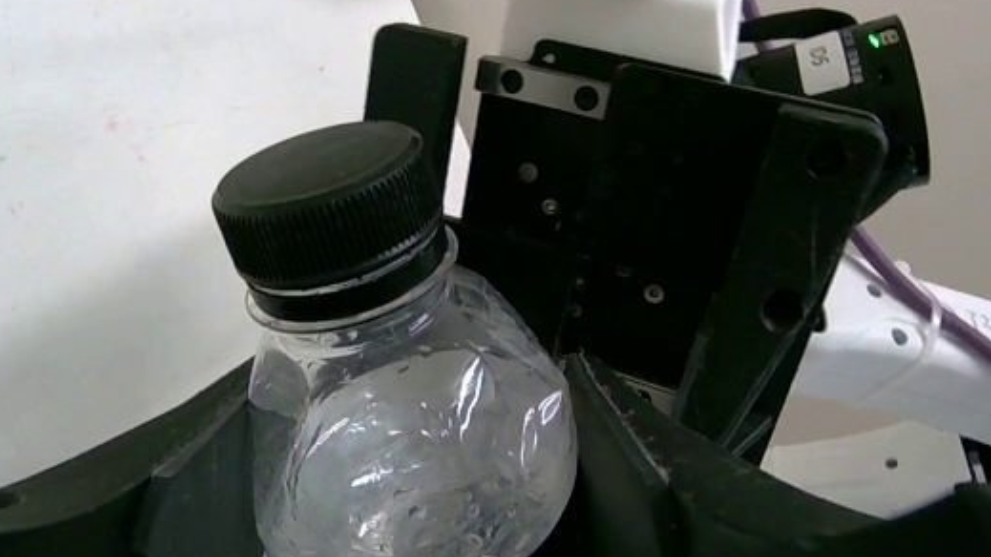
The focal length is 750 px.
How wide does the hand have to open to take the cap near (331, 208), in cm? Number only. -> 3.0
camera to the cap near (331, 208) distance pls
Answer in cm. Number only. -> 9.8
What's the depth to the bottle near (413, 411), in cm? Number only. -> 10.6
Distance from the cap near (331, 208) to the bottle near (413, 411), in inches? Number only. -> 1.2
